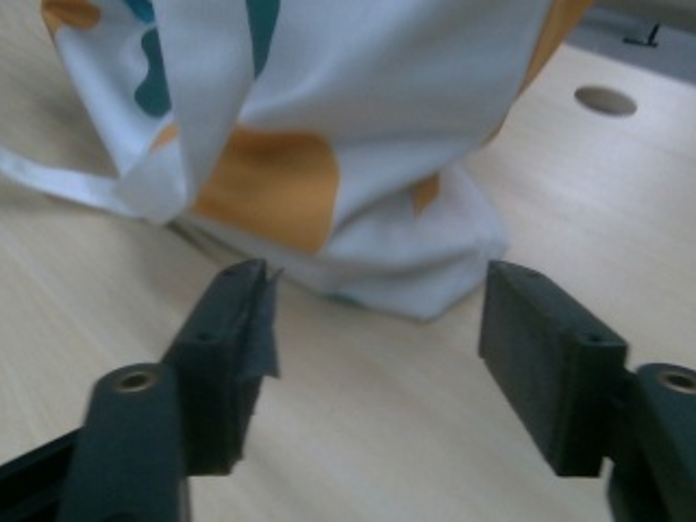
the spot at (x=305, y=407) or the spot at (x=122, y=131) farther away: The spot at (x=122, y=131)
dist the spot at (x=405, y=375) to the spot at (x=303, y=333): 5.1 cm
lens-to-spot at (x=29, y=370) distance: 20.6 cm
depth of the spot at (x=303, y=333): 22.5 cm
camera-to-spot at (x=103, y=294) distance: 23.6 cm
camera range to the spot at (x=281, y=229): 19.2 cm
